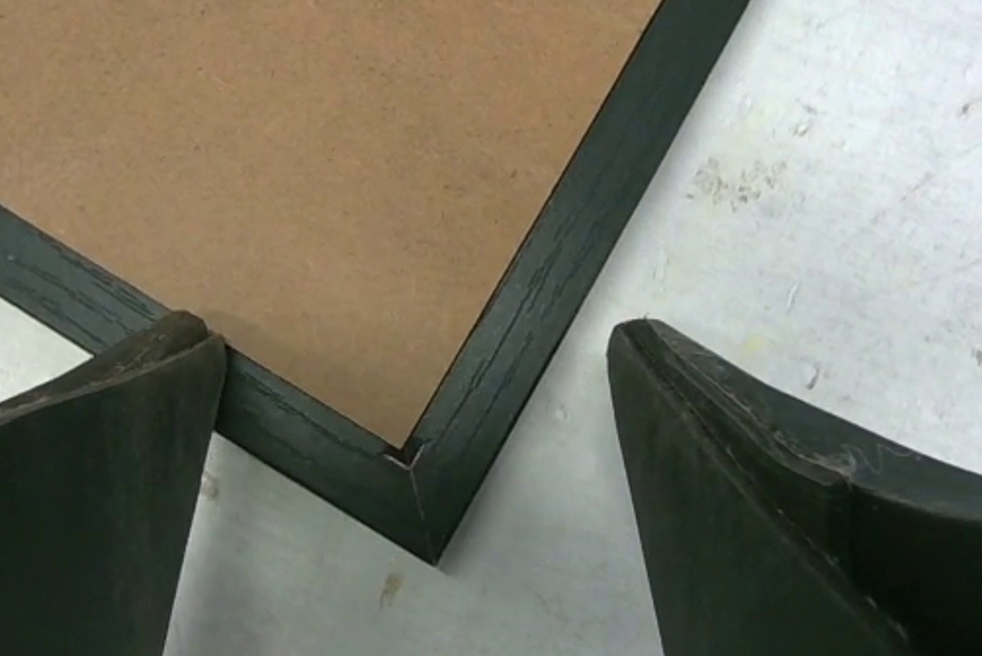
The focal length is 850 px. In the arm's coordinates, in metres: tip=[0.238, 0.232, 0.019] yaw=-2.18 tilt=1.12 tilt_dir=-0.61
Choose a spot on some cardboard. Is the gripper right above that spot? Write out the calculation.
Cardboard: at (237, 2)
Going straight down, the gripper lands at: (414, 345)
Error right in the picture: about -0.038 m
Error up in the picture: about 0.071 m
Picture right, in the arm's axes = (cos(yaw), sin(yaw)) = (cos(-2.18), sin(-2.18)) = (-0.572, -0.820)
Picture up, in the arm's axes = (-sin(yaw), cos(yaw)) = (0.820, -0.572)
Move = error right * picture right + error up * picture up = -0.038 * (-0.572, -0.820) + 0.071 * (0.820, -0.572) = (0.080, -0.009) m
Target = tip + move = (0.238, 0.232) + (0.080, -0.009) = (0.318, 0.223) m
Distance to move = sqrt(0.080^2 + (-0.009)^2) = 0.081 m
Lined up (within 0.02 m)? 0.081 >= 0.02, so no
